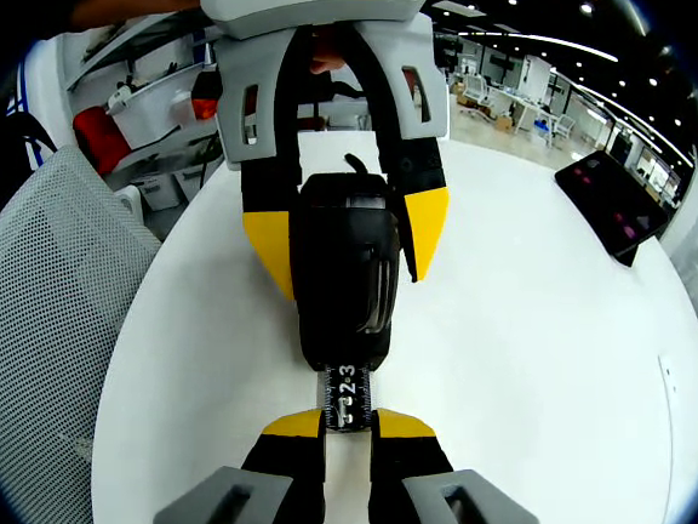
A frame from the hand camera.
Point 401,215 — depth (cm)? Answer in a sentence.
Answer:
Point 401,215 lies at roughly 11.5cm from the camera.
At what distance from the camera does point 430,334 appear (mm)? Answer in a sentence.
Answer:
Point 430,334 is at a depth of 155mm.
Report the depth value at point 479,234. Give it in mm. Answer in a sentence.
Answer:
Point 479,234 is at a depth of 224mm.
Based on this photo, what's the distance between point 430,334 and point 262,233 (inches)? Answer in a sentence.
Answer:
Measured in 3D, the distance from point 430,334 to point 262,233 is 4.6in.
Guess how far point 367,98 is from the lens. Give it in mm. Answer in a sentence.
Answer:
Relative to the camera, point 367,98 sits at a depth of 100mm.
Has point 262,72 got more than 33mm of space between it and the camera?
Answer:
yes
